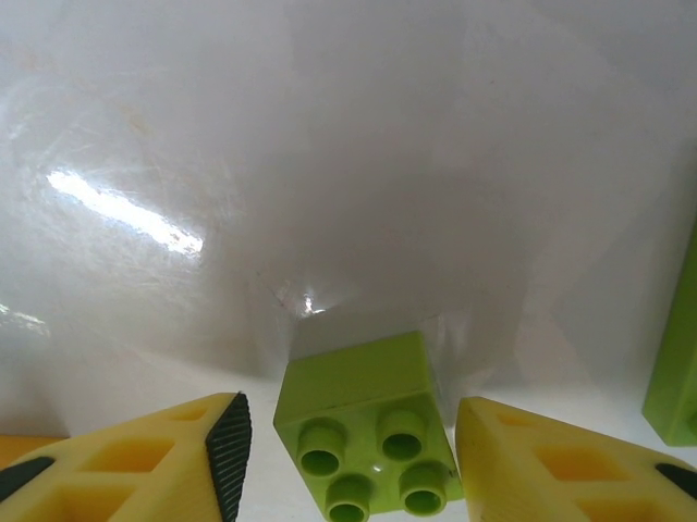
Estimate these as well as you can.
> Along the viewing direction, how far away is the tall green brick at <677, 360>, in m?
0.088 m.
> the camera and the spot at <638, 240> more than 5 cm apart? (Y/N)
Y.
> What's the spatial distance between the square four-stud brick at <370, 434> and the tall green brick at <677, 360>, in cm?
6.6 cm.
